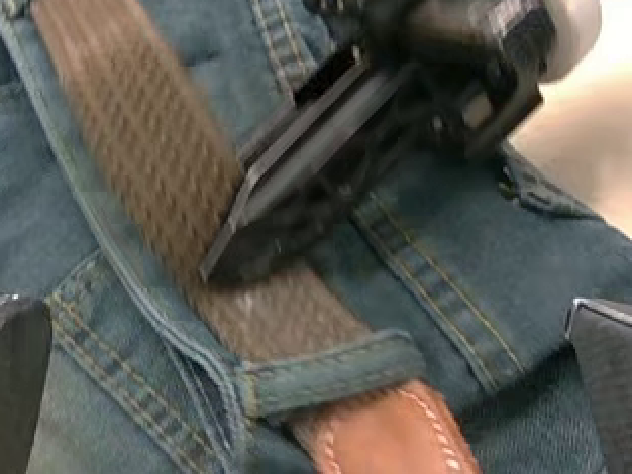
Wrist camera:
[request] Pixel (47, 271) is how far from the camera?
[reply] about 23.5 centimeters
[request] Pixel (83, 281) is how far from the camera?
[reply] about 23.2 centimeters
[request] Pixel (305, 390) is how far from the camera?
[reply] about 19.1 centimeters
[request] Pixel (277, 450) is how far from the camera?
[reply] about 18.8 centimeters
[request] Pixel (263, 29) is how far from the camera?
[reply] about 27.4 centimeters
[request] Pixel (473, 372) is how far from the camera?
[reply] about 20.2 centimeters
